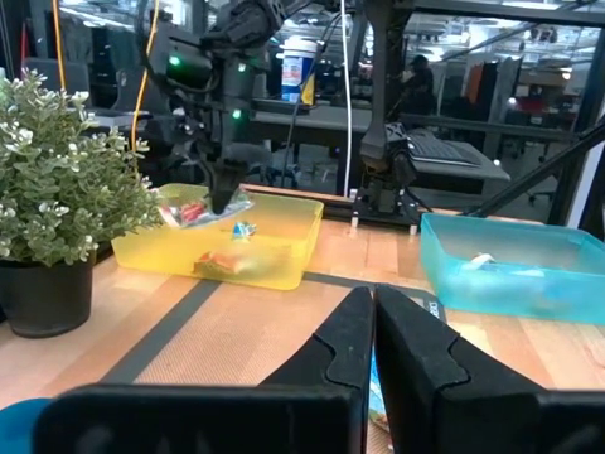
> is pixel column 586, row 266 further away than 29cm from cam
Yes
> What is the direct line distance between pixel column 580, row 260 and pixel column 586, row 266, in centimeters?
About 1.8cm
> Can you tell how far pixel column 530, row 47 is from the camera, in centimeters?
About 286.2cm
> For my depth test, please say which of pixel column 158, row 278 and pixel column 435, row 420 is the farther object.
Pixel column 158, row 278
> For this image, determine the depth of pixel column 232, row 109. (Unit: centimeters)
About 53.1cm
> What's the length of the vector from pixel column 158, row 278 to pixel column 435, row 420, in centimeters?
About 48.5cm
